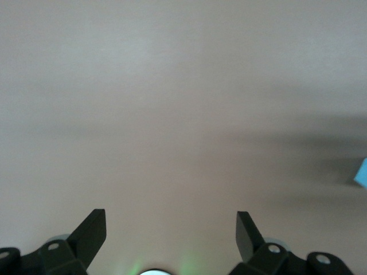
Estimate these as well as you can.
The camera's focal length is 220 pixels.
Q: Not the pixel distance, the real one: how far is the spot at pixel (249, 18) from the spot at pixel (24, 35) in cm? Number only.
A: 50.4
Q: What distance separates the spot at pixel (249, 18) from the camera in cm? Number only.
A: 44.8
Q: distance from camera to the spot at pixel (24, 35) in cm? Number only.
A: 50.6
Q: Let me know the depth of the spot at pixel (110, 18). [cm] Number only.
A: 47.6
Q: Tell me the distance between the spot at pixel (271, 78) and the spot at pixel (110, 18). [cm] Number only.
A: 37.0
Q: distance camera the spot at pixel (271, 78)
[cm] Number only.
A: 47.6
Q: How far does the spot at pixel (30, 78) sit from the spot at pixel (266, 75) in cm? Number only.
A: 55.5
